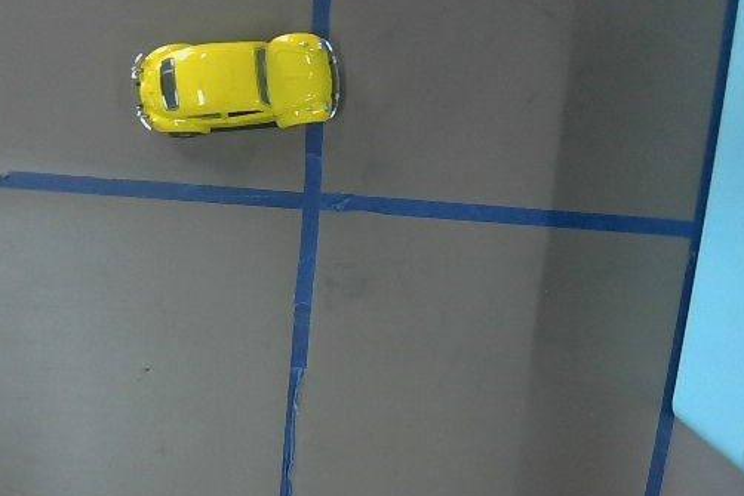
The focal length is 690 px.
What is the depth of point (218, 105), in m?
0.364
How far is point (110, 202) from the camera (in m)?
0.405
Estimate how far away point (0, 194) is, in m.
0.401
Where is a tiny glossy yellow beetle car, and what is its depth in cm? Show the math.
Position in the image: (193, 89)
Endpoints: (134, 94), (338, 75)
Span in the image = √((338 - 134)² + (94 - 75)²) = 205 px
Real span ≈ 11.4 cm
Distance = focal length · real span / span in the image = 690 · 11.4 / 205 = 38.4 cm
